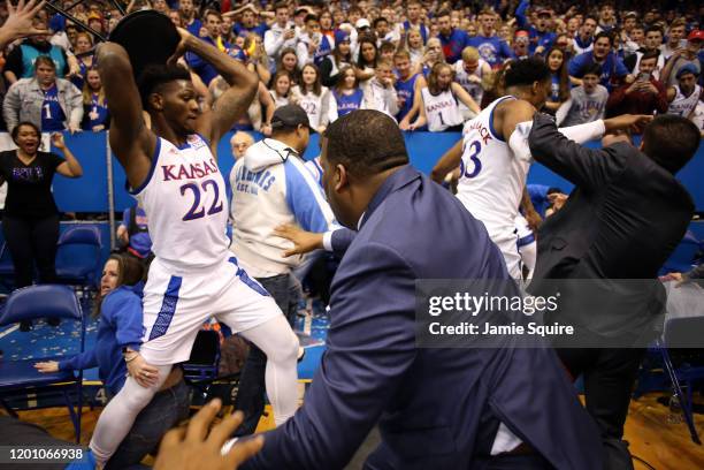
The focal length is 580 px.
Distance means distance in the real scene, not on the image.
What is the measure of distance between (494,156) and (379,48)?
5.44 meters

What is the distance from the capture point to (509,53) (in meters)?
9.21

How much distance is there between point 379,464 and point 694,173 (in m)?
7.41

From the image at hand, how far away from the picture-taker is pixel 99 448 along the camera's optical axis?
2.68 meters

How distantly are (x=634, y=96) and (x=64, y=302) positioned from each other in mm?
6794

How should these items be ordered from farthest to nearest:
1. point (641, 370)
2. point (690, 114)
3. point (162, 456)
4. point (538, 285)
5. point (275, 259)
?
point (690, 114)
point (641, 370)
point (275, 259)
point (538, 285)
point (162, 456)

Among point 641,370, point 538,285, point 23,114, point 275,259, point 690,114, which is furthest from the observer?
point 690,114

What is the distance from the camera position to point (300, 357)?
3.27 metres

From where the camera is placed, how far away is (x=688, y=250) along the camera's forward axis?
6.89 metres

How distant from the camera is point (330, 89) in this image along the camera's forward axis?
789 centimetres

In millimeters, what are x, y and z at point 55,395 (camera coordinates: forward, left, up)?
(3604, 1832, -992)

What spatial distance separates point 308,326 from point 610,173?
3654mm

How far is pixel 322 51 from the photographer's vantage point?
8945mm

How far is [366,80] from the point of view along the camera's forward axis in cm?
752

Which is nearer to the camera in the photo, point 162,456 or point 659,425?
point 162,456

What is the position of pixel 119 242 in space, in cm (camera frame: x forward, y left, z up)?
(630, 252, -8)

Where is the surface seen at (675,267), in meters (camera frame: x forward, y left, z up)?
(6.43, -3.58, -0.36)

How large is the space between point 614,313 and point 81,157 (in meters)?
6.09

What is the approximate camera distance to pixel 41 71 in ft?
21.5

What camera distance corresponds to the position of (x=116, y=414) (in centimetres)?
262

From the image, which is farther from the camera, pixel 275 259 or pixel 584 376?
pixel 275 259

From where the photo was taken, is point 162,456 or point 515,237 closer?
point 162,456

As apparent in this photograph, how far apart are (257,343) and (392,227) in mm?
1767
